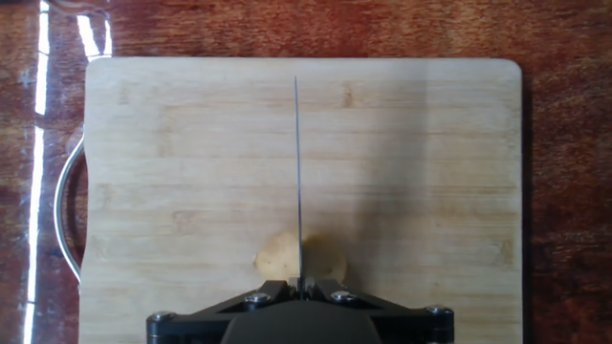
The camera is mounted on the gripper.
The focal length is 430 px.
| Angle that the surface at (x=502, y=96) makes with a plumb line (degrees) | 89 |
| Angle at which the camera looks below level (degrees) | 88 |
